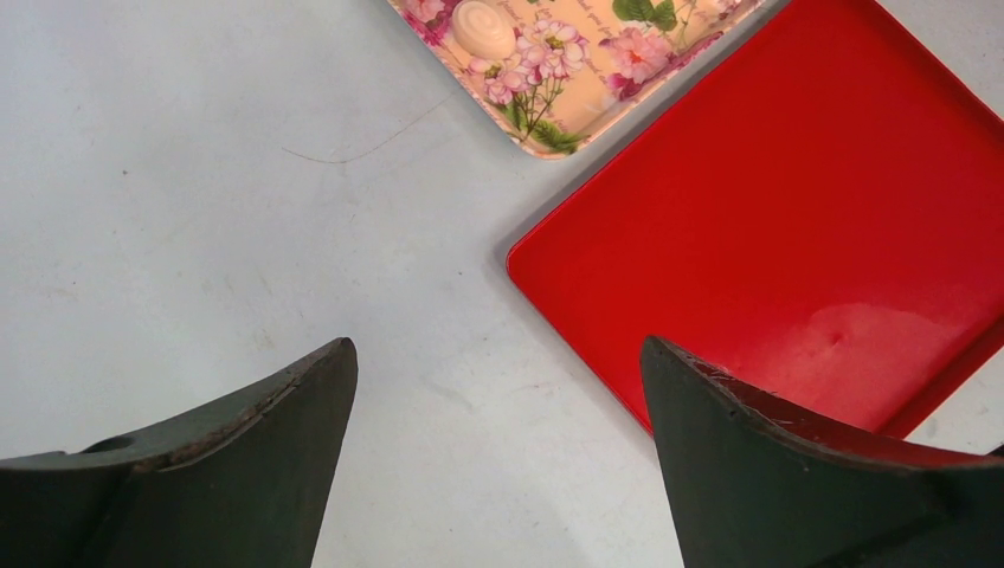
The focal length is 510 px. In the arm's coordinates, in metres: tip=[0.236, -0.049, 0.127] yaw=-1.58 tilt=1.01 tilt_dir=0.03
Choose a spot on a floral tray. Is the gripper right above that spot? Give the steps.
Floral tray: at (600, 50)
Spot straight below the gripper: (512, 347)
Gap right in the picture ≈ 0.049 m
Gap up in the picture ≈ 0.163 m
Picture right, in the arm's axes = (cos(yaw), sin(yaw)) = (cos(-1.58), sin(-1.58)) = (-0.009, -1.000)
Picture up, in the arm's axes = (-sin(yaw), cos(yaw)) = (1.000, -0.009)
Move = gap right · picture right + gap up · picture up = 0.049 · (-0.009, -1.000) + 0.163 · (1.000, -0.009) = (0.163, -0.050) m
New position = tip + move = (0.236, -0.049) + (0.163, -0.050) = (0.399, -0.099) m
Distance to move = √(0.163² + (-0.050)²) = 0.170 m
Lined up (within 0.02 m)? 0.170 ≥ 0.02, so no
